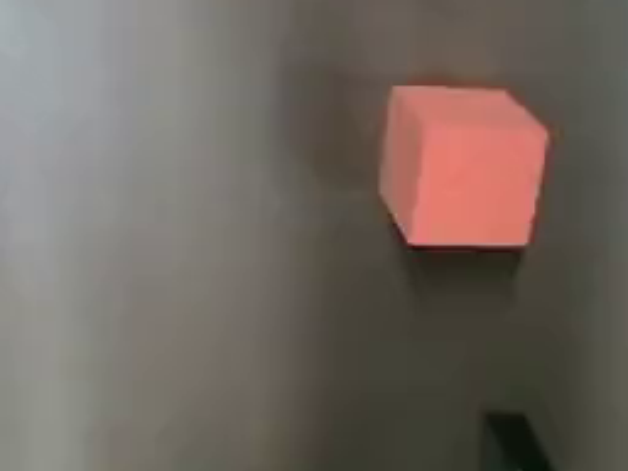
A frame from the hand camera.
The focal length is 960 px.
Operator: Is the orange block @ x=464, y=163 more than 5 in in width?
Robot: no
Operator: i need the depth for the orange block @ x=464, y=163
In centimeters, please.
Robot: 43.9 cm
